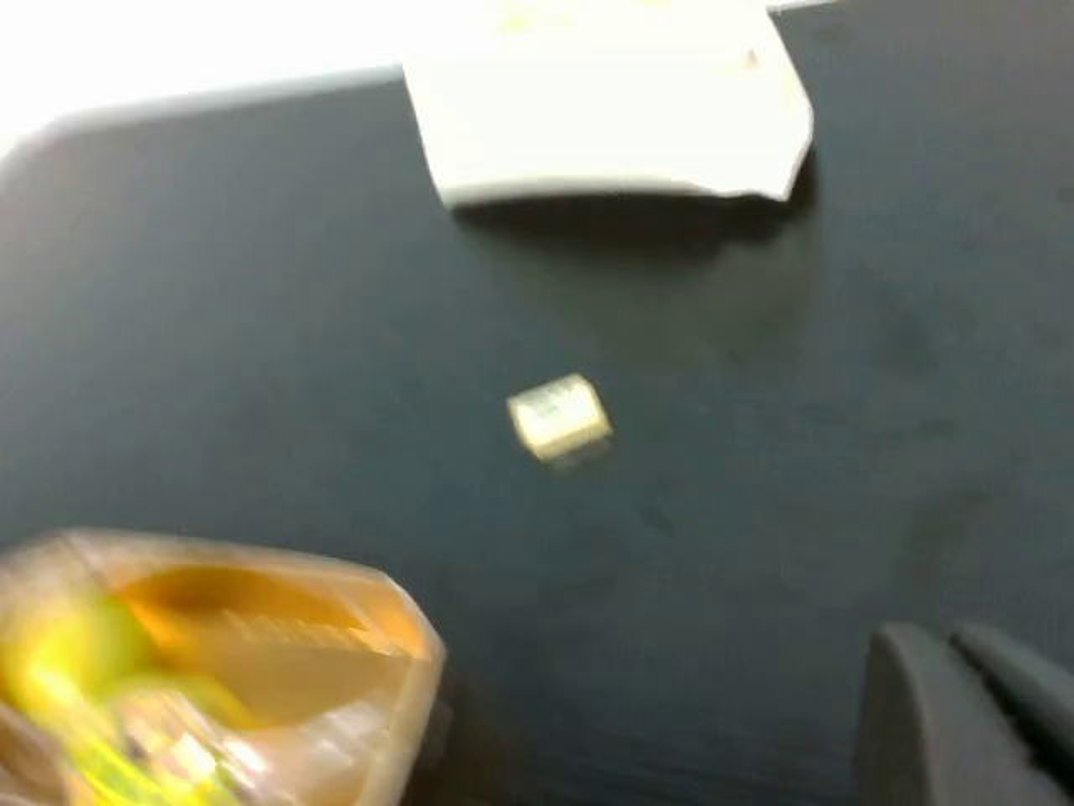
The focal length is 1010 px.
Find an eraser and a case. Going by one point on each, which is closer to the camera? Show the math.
Eraser: at (557, 420), depth ~ 43.6 cm
Case: at (608, 109), depth ~ 52.9 cm
Depths: 43.6 < 52.9
Closer: eraser
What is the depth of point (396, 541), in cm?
41.9
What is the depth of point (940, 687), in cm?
9.7
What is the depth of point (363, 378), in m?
0.479
